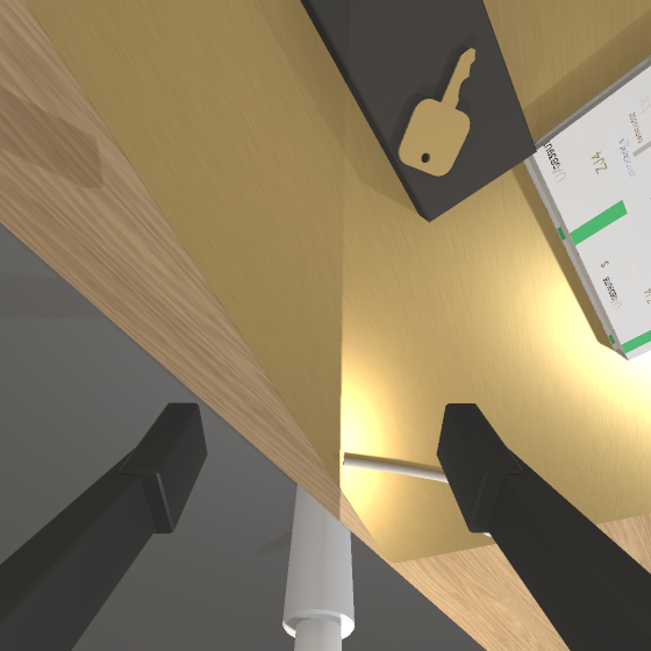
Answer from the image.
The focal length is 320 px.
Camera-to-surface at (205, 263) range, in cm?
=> It's roughly 19.4 cm from the lens.
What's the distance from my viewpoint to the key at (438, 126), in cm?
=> The depth is 13.5 cm.
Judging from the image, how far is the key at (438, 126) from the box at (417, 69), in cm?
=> I'd say 2.3 cm.
